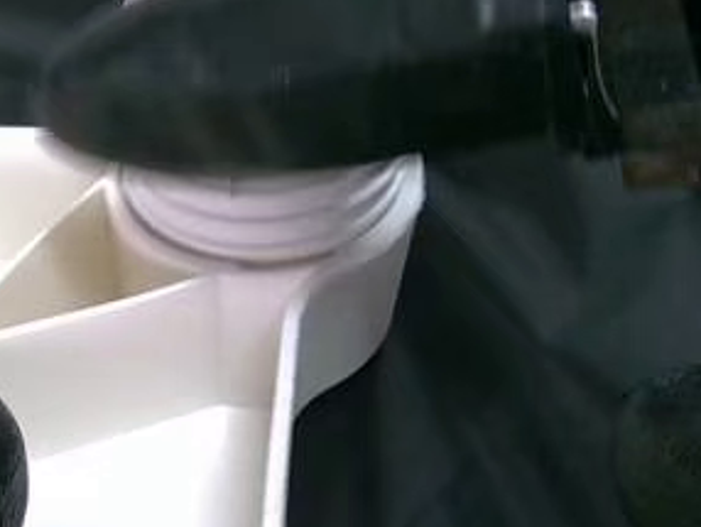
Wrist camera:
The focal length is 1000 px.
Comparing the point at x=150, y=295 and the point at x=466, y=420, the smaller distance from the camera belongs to the point at x=150, y=295.
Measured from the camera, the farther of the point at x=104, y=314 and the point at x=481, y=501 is the point at x=481, y=501.
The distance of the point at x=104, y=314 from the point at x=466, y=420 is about 96 millimetres.
